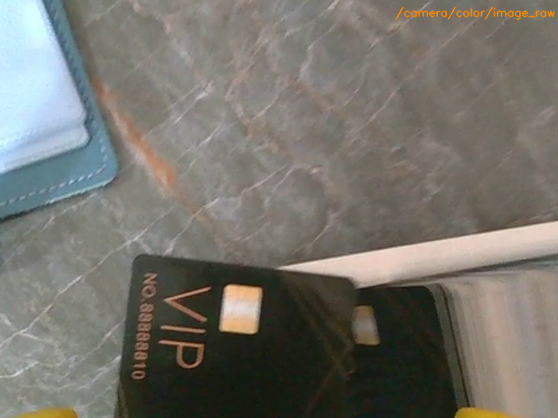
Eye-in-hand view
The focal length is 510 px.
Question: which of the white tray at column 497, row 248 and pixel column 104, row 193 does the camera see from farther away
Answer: pixel column 104, row 193

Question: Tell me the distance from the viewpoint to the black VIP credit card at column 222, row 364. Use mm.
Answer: 117 mm

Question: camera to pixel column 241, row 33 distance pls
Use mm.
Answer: 170 mm

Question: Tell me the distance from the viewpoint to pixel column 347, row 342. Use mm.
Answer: 125 mm

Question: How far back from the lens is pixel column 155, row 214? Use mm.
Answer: 159 mm

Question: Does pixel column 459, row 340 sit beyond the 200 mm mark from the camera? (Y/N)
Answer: N

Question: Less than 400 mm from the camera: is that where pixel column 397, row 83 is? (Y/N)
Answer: Y

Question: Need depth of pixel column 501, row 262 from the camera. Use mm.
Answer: 136 mm

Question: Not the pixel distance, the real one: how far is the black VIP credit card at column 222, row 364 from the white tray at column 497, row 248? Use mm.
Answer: 77 mm

